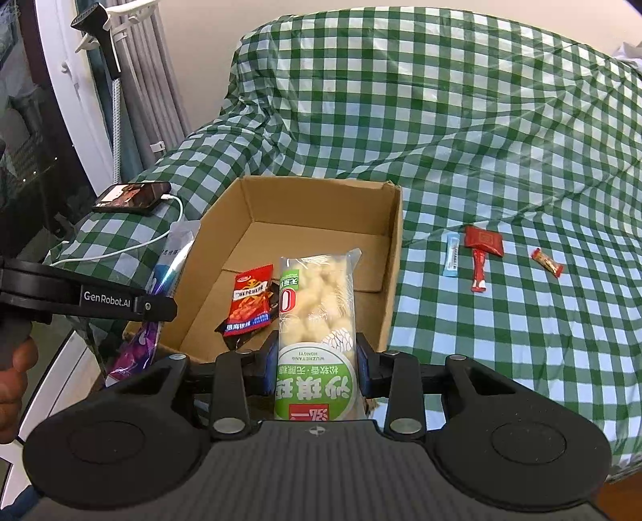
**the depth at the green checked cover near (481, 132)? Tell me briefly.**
Looking through the camera, the green checked cover near (481, 132) is about 514 mm away.

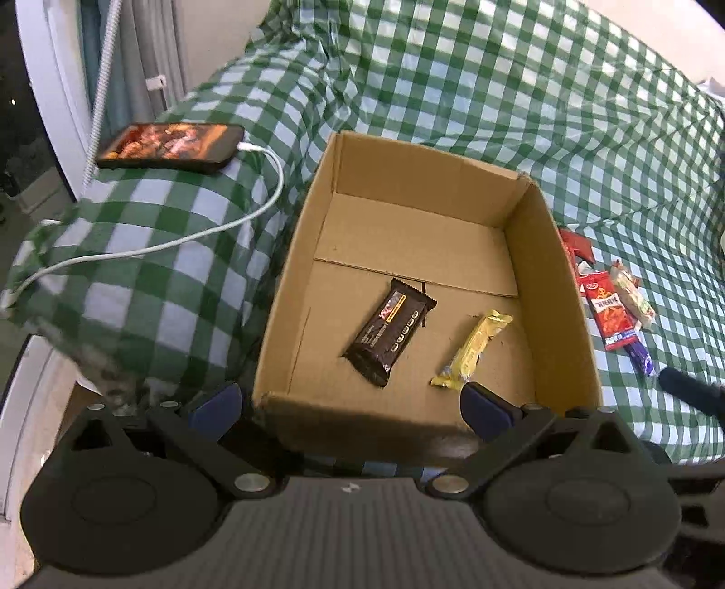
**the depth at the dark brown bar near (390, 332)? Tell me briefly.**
Looking through the camera, the dark brown bar near (390, 332) is about 331 mm away.

